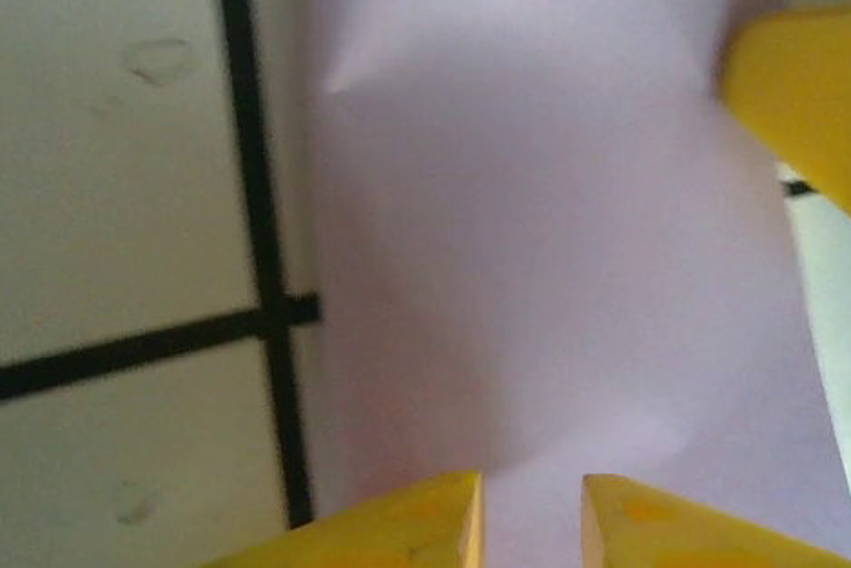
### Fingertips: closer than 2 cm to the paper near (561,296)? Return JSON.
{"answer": false}

